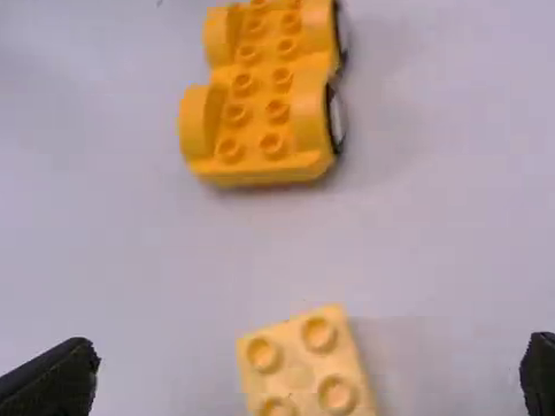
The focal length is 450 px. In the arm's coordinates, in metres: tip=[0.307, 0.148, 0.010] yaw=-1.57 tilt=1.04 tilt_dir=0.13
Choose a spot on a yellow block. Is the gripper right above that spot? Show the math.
Yellow block: pixel (303, 379)
Spot straight below the gripper: (339, 386)
Gap right in the picture ≈ -0.010 m
Gap up in the picture ≈ 0.002 m
Picture right, in the arm's axes = (cos(yaw), sin(yaw)) = (cos(-1.57), sin(-1.57)) = (0.001, -1.000)
Picture up, in the arm's axes = (-sin(yaw), cos(yaw)) = (1.000, 0.001)
Move = gap right * picture right + gap up * picture up = -0.010 * (0.001, -1.000) + 0.002 * (1.000, 0.001) = (0.002, 0.010) m
New position = tip + move = (0.307, 0.148) + (0.002, 0.010) = (0.309, 0.158) m
Distance to move = sqrt(0.002^2 + 0.010^2) = 0.010 m
Lined up (within 0.02 m)? 0.010 < 0.02, so yes
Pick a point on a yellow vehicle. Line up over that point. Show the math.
Yellow vehicle: pixel (266, 124)
Spot straight below the gripper: (339, 386)
Gap right in the picture ≈ -0.023 m
Gap up in the picture ≈ 0.091 m
Picture right, in the arm's axes = (cos(yaw), sin(yaw)) = (cos(-1.57), sin(-1.57)) = (0.001, -1.000)
Picture up, in the arm's axes = (-sin(yaw), cos(yaw)) = (1.000, 0.001)
Move = gap right * picture right + gap up * picture up = -0.023 * (0.001, -1.000) + 0.091 * (1.000, 0.001) = (0.091, 0.023) m
New position = tip + move = (0.307, 0.148) + (0.091, 0.023) = (0.398, 0.171) m
Distance to move = sqrt(0.091^2 + 0.023^2) = 0.094 m
Lined up before moving (within 0.02 m)? 0.094 >= 0.02, so no
